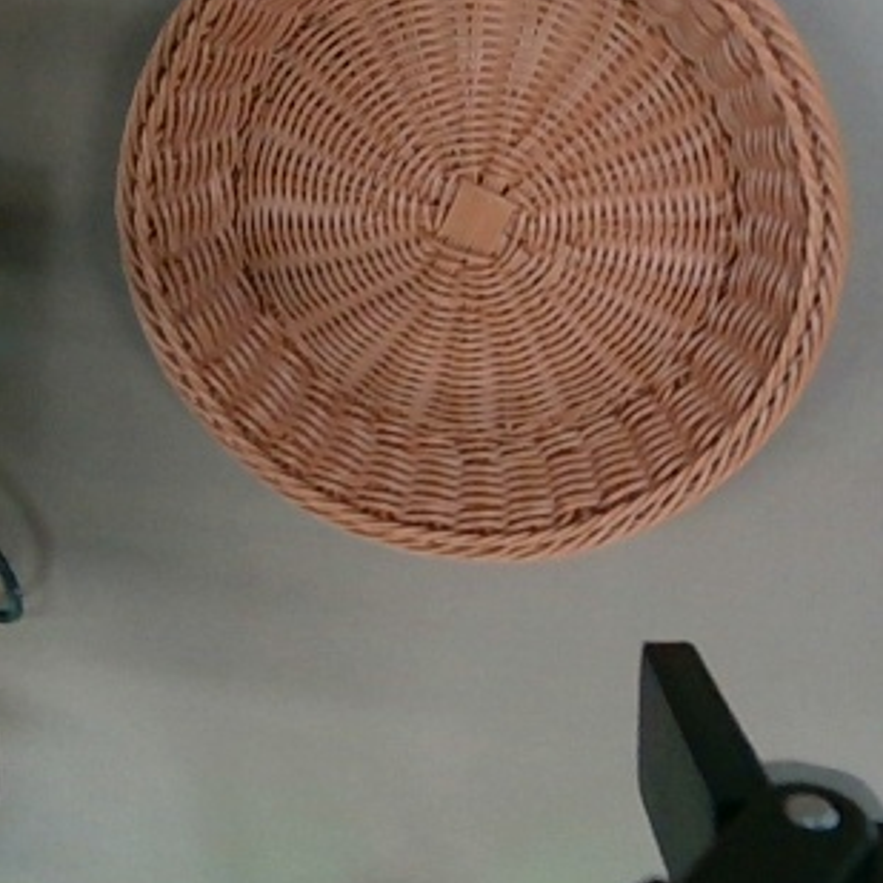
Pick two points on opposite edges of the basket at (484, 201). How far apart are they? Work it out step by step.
True size ~ 28.9 cm
Edge pixels: (118, 208), (844, 208)
Size in pixels = 844 - 118 = 726 px
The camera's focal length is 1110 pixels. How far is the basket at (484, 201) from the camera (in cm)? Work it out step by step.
Depth = focal length * true size / size in pixels = 1110 * 28.9 / 726 = 44.2 cm
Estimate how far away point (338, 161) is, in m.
0.48
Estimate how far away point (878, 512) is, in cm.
52.8
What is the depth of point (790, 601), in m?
0.55
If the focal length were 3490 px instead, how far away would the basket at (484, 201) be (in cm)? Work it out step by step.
Depth = focal length * true size / size in pixels = 3490 * 28.9 / 726 = 138.9 cm
